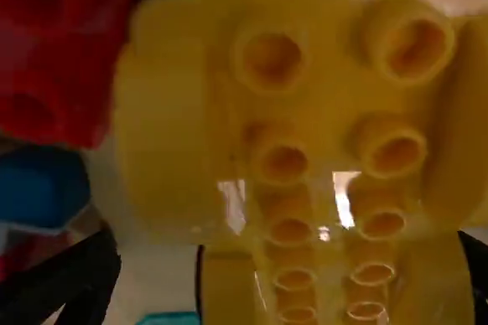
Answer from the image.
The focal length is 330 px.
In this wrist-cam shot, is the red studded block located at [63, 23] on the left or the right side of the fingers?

left

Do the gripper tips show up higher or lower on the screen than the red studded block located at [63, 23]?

lower

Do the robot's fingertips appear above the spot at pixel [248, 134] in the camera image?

no

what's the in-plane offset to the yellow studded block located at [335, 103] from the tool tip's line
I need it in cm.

right 0.8 cm / up 5.5 cm

